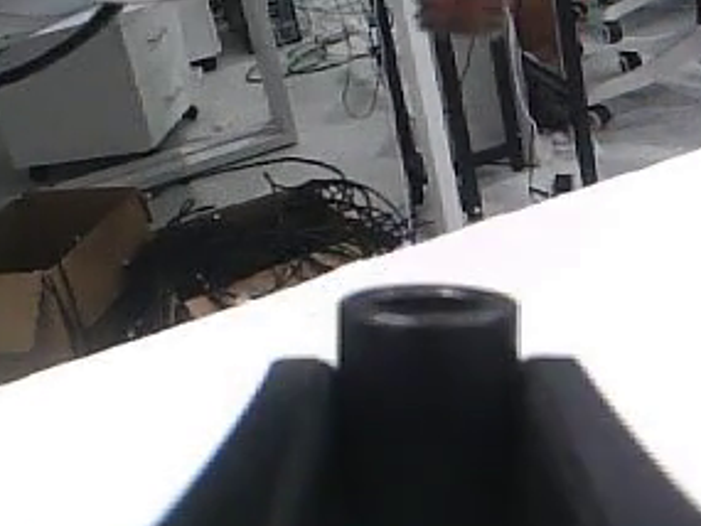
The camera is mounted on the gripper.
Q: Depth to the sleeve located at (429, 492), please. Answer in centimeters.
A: 10.8
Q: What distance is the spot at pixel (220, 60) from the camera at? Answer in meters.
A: 3.517
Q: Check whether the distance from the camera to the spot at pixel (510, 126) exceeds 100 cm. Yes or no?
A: Yes.
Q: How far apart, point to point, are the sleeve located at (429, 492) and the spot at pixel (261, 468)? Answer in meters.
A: 0.019
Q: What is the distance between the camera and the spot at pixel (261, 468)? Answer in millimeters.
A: 95
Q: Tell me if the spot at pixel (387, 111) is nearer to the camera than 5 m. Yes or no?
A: Yes.
